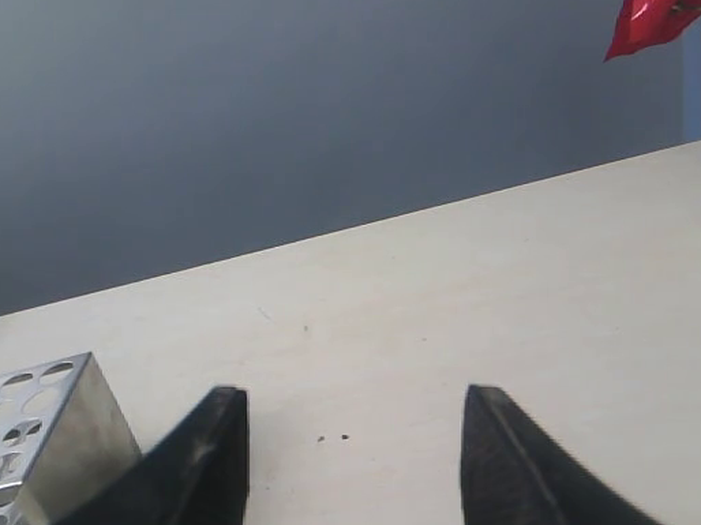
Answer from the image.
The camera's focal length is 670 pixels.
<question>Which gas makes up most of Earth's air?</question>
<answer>Nitrogen makes up most of Earth's air.</answer>
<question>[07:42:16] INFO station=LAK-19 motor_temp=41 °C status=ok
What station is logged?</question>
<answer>The logged station is LAK-19.</answer>
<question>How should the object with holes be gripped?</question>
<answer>Firmly, by its solid sides.</answer>
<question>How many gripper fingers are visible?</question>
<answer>Two gripper fingers are visible.</answer>
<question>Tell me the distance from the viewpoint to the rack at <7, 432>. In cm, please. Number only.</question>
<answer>36.7</answer>
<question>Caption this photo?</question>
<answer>A gripper hovers over a pale tabletop, with a perforated metal object on the left and something shiny and red at the top right.</answer>
